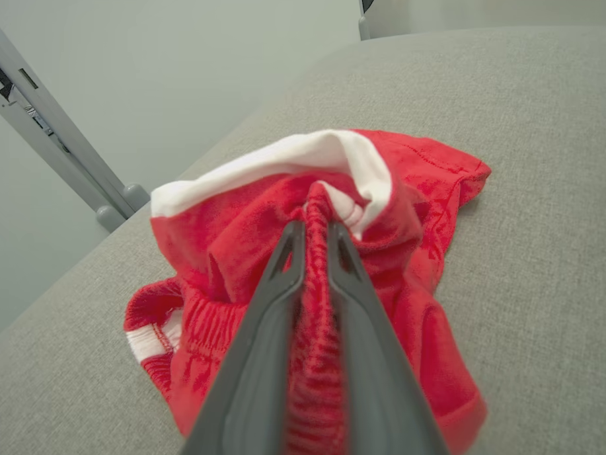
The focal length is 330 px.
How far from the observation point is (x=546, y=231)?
0.196 metres

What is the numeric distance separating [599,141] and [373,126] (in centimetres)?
18.4

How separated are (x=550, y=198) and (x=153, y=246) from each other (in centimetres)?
31.4

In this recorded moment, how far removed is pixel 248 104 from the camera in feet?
2.894

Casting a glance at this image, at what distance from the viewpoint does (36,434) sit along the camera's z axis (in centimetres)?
19.1

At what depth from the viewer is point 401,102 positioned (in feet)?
1.134

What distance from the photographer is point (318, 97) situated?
425 millimetres

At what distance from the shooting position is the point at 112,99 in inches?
24.74

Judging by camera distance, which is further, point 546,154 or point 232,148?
point 232,148

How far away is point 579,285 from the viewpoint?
171 millimetres

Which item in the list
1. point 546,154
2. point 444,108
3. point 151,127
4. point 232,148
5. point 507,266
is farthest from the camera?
point 151,127

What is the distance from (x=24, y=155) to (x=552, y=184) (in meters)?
0.740

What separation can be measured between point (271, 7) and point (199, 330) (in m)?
0.973

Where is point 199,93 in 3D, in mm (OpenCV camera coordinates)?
(-249, -323, 765)

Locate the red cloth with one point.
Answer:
[410, 207]

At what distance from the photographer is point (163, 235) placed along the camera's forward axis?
0.123 m

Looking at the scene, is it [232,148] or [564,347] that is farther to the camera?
[232,148]

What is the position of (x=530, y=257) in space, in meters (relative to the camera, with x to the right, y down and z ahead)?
(0.134, 0.018, 0.186)
